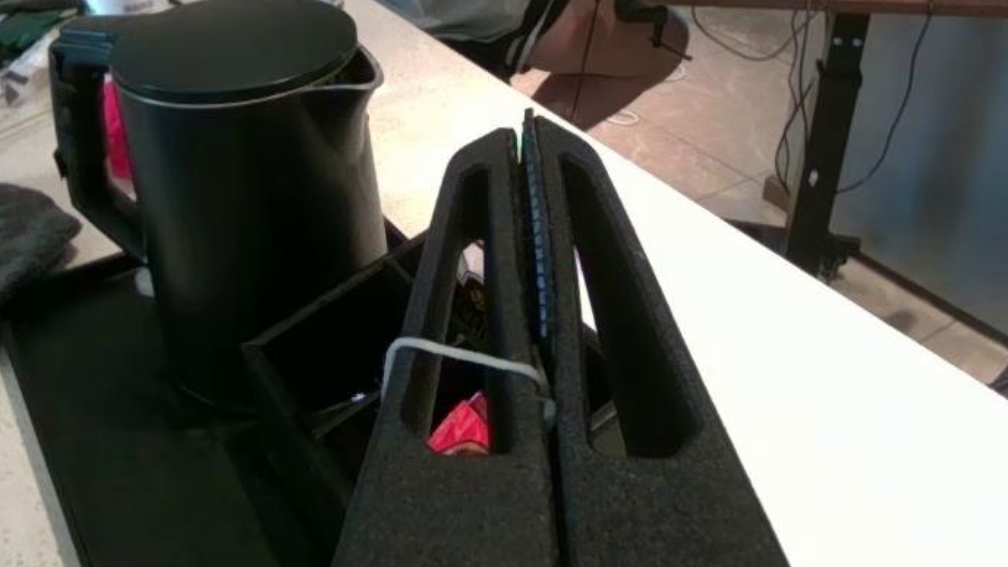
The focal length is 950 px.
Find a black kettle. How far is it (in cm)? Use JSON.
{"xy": [248, 76], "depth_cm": 41.8}
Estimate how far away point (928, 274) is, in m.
1.76
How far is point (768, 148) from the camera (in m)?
2.15
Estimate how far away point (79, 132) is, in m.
0.52
